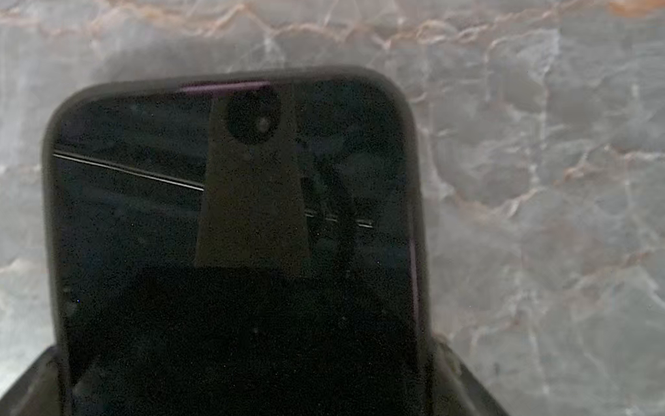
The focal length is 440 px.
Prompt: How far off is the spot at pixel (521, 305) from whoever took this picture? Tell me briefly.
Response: 11.3 centimetres from the camera.

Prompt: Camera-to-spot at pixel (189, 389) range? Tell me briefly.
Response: 8.9 centimetres from the camera.

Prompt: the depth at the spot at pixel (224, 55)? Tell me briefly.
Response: That's 9.1 centimetres.

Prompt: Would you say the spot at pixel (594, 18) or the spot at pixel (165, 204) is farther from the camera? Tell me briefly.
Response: It would be the spot at pixel (594, 18).

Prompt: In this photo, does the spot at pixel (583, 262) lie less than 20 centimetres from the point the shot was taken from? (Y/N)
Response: Y

